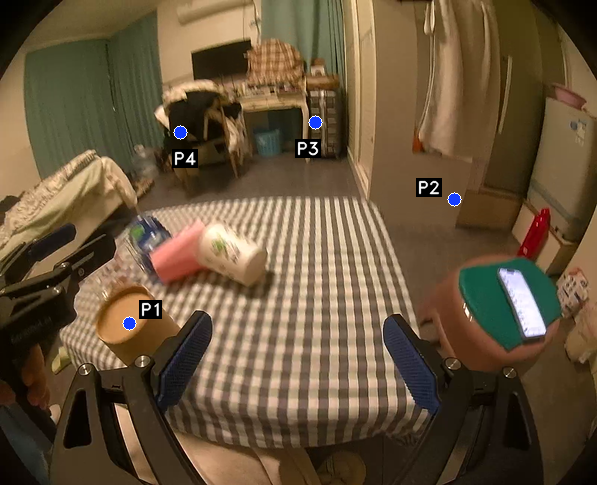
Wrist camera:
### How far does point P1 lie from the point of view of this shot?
Approximately 0.16 meters.

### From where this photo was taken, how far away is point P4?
The camera is 1.28 meters from point P4.

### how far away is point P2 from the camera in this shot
It's roughly 1.10 meters from the lens.

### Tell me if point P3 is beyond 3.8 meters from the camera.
no

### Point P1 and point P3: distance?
Roughly 2.18 meters in a straight line.

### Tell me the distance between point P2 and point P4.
Roughly 1.80 meters in a straight line.

